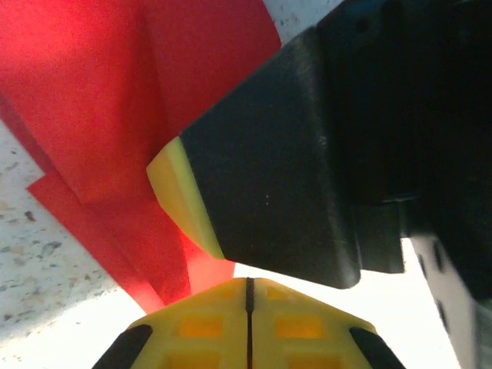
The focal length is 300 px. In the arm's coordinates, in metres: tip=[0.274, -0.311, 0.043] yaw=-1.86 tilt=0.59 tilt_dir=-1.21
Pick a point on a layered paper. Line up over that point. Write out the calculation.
Layered paper: at (116, 101)
Where the gripper would land: (213, 259)
Offset right in the image ≈ -0.033 m
Offset up in the image ≈ 0.061 m
Image right, in the arm's axes = (cos(yaw), sin(yaw)) = (cos(-1.86), sin(-1.86)) = (-0.285, -0.958)
Image up, in the arm's axes = (-sin(yaw), cos(yaw)) = (0.958, -0.285)
Move = offset right × image right + offset up × image up = -0.033 × (-0.285, -0.958) + 0.061 × (0.958, -0.285) = (0.068, 0.014) m
Target = tip + move = (0.274, -0.311) + (0.068, 0.014) = (0.342, -0.297) m
Length of the move = √(0.068² + 0.014²) = 0.069 m
Lined up to begin with (within 0.02 m)? 0.069 ≥ 0.02, so no
